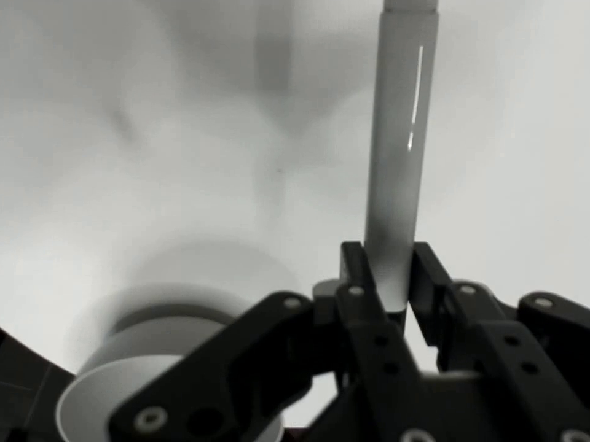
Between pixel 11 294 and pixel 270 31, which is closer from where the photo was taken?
pixel 270 31

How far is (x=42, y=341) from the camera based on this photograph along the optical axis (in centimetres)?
37.9

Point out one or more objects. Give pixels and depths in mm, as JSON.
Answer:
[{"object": "barrel", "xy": [402, 123], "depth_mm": 143}, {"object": "bowl", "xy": [115, 393], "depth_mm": 364}]

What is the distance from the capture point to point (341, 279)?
0.494 feet

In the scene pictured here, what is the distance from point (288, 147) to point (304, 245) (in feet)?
0.26

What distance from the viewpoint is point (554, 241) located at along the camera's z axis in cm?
34.8

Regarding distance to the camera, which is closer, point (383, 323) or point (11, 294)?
point (383, 323)

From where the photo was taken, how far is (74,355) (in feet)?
1.28

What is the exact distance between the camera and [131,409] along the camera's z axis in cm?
8.5

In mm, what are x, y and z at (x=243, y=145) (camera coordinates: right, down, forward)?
(-33, -48, 288)

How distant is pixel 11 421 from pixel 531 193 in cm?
205.9

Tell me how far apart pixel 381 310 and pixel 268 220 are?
20.8 cm

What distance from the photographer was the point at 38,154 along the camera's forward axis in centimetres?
28.3

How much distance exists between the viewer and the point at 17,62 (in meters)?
0.25

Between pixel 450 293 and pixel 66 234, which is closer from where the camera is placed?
pixel 450 293

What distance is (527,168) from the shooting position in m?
0.31

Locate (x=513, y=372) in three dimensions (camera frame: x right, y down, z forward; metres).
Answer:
(0.042, 0.029, 0.086)

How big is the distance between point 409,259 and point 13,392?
1.94m
